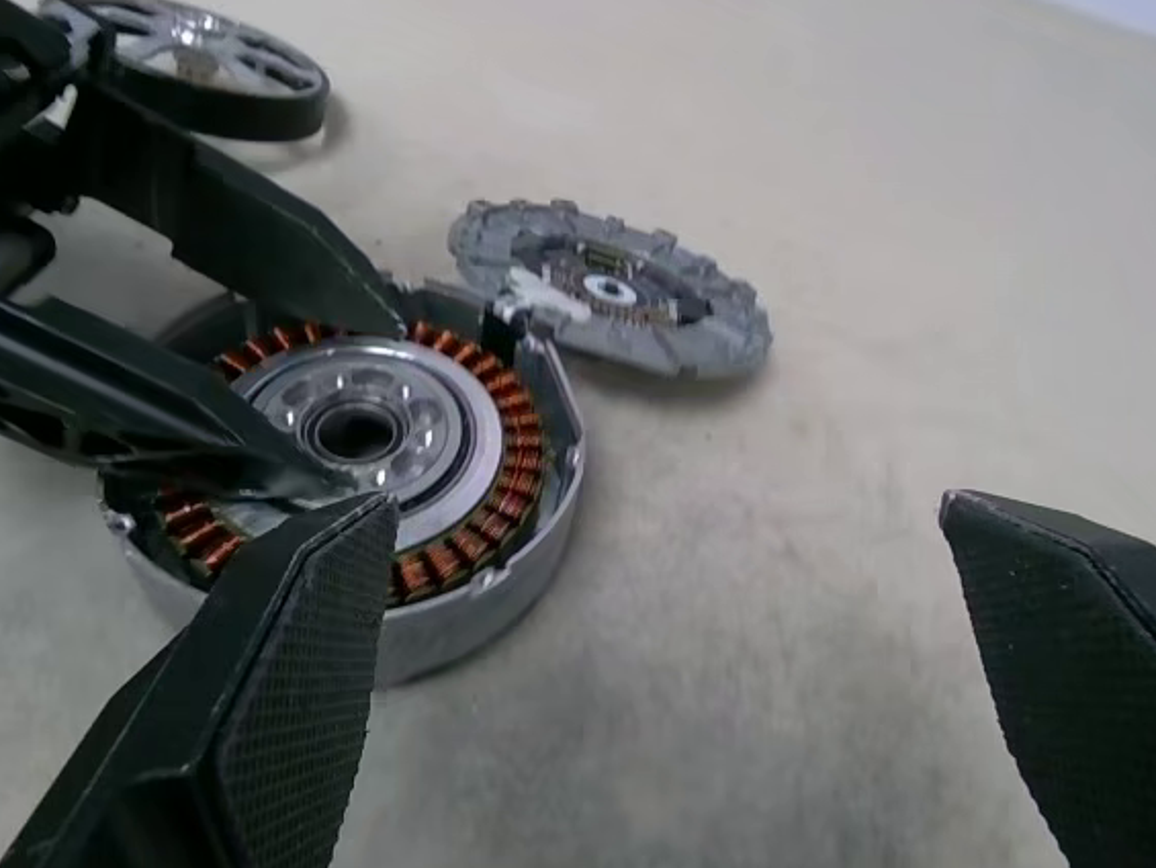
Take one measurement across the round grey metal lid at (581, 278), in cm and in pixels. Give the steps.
Actual span ≈ 7.0 cm
Edge pixels: (448, 237), (770, 337)
Span in the image = √((770 - 448)² + (337 - 237)²) = 337 px
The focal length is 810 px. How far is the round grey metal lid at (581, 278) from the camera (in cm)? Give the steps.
Depth = focal length · actual span / span in the image = 810 · 7.0 / 337 = 16.8 cm
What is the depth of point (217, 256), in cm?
13.8
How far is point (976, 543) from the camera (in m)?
0.087
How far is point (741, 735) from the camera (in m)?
0.118
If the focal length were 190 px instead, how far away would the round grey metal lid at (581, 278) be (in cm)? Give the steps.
Depth = focal length · actual span / span in the image = 190 · 7.0 / 337 = 3.9 cm
